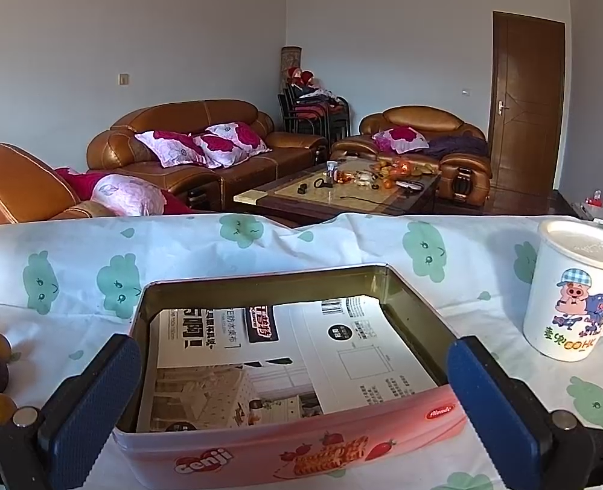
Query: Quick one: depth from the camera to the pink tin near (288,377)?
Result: 0.245 m
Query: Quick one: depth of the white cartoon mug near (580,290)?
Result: 0.218 m
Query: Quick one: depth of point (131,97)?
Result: 2.601 m
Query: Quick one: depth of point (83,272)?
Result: 0.304 m
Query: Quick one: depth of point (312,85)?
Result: 4.305 m
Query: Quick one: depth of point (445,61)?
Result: 3.711 m
